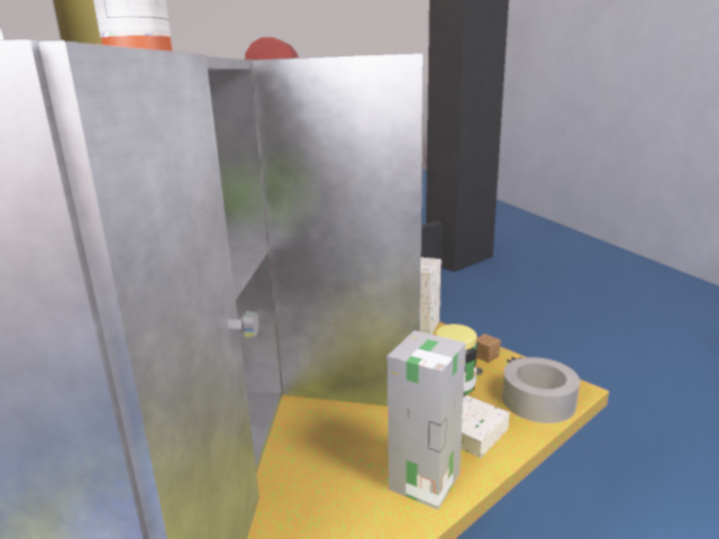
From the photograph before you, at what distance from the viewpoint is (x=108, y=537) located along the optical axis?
1.276 ft

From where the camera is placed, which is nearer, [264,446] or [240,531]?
[240,531]

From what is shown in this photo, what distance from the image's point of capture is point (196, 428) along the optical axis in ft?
1.494

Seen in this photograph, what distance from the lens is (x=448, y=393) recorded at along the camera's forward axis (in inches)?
23.96

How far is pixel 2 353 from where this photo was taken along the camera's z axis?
1.107 ft

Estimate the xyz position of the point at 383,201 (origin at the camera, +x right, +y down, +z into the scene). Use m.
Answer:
(0.033, -0.094, 0.730)

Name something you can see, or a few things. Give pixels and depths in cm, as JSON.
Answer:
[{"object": "block", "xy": [488, 348], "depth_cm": 95.7}, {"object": "box", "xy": [481, 426], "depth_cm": 74.9}]

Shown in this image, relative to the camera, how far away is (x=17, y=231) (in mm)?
307

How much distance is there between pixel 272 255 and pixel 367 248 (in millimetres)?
149

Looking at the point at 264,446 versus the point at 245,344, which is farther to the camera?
the point at 245,344

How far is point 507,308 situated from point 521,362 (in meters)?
1.789

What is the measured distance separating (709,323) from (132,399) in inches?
105.36

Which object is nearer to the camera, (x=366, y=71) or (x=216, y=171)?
(x=216, y=171)

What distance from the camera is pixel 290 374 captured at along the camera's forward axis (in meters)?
0.867

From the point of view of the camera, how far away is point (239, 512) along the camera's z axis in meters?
0.583

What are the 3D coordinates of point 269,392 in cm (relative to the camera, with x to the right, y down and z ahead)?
(-15.1, 20.5, 87.8)

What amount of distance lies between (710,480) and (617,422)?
30.2 centimetres

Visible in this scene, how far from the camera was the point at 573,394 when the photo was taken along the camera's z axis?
793 millimetres
